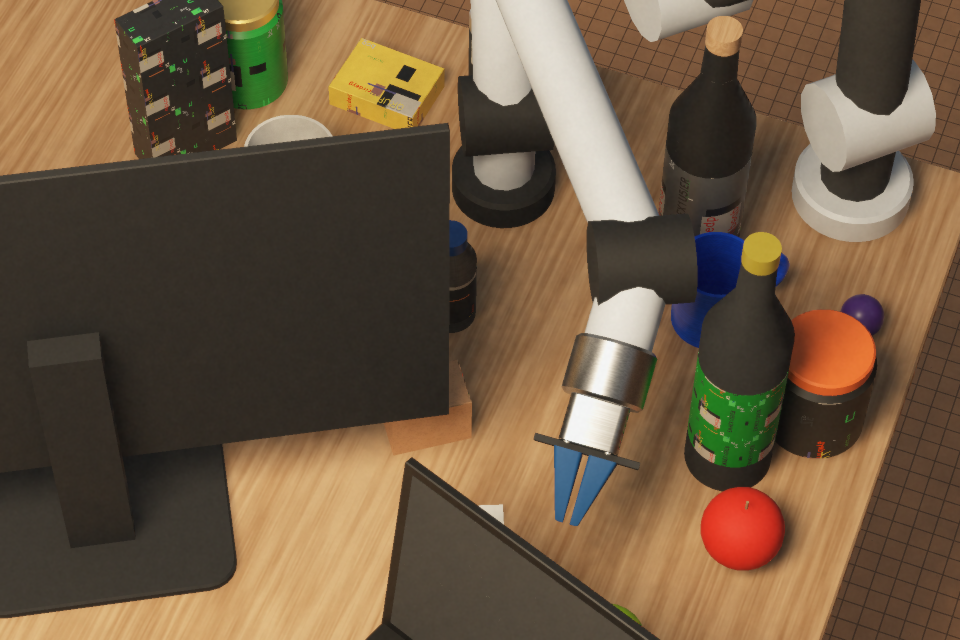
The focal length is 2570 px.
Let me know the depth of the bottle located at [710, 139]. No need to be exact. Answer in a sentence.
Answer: The image puts the bottle located at [710, 139] at a depth of 2.2 metres.
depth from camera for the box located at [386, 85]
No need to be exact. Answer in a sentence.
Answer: The camera is separated from the box located at [386, 85] by 2.5 metres.
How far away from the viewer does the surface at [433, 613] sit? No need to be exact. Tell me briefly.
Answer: The depth of the surface at [433, 613] is 2.1 metres.
